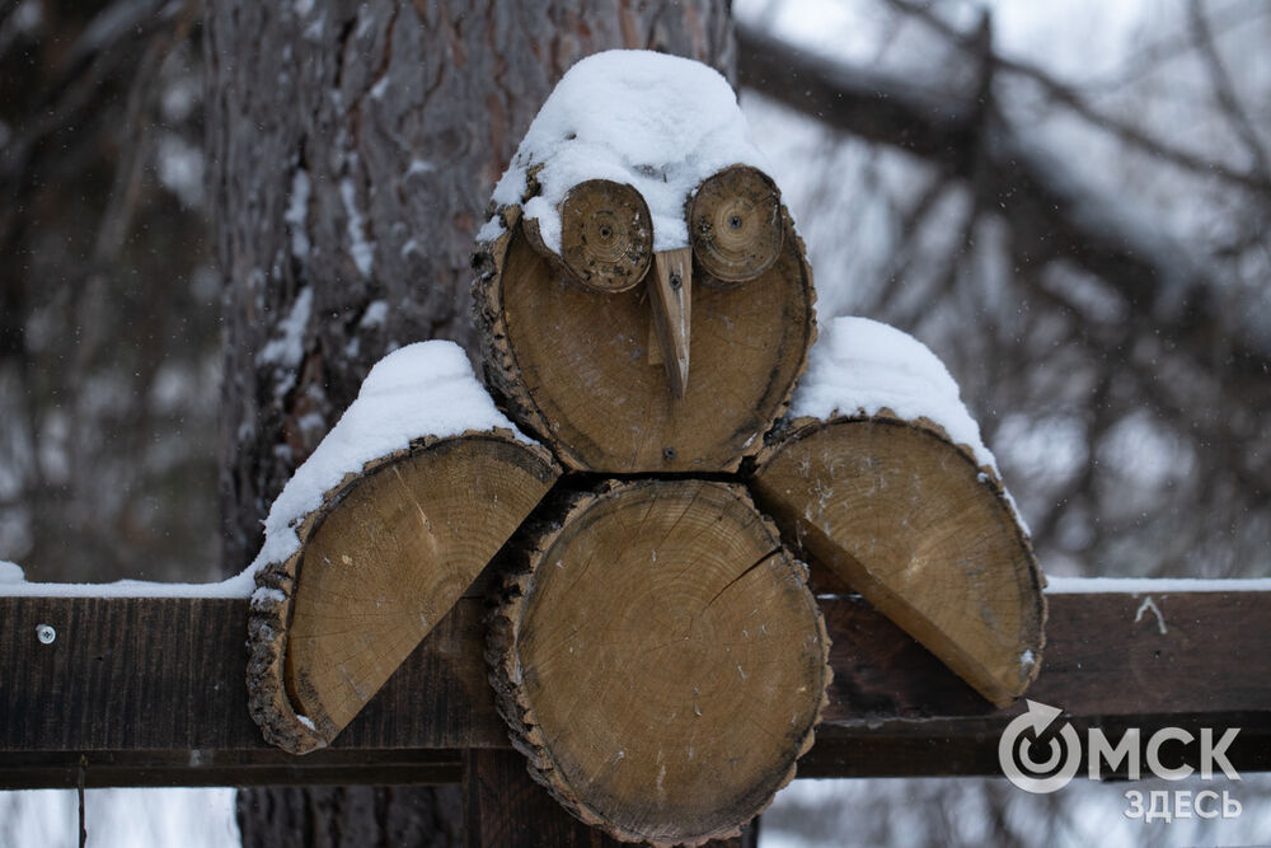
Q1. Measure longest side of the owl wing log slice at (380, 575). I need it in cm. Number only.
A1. 26.8

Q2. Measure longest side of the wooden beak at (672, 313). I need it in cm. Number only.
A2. 10.4

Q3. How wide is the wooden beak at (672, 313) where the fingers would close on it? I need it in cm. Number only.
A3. 2.6

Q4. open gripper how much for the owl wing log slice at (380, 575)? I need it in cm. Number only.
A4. 11.6

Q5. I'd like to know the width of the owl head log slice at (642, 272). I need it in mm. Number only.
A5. 238

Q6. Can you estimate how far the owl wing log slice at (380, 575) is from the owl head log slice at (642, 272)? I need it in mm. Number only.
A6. 281

